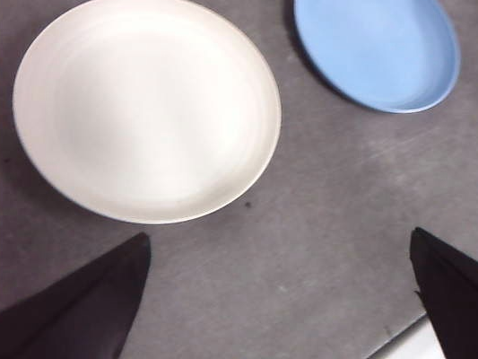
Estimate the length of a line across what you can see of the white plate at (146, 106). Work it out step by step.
True size: about 20.6 cm
Edges: (13, 108), (281, 108)
Size in the image = 281 - 13 = 268 px
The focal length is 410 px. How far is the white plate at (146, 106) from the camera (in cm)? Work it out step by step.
Distance = focal length * true size / size in the image = 410 * 20.6 / 268 = 31.5 cm
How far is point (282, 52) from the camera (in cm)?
41.8
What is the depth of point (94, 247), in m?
0.298
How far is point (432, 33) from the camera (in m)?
0.488
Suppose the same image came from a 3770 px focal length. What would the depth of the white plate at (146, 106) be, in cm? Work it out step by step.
Distance = focal length * true size / size in the image = 3770 * 20.6 / 268 = 289.8 cm
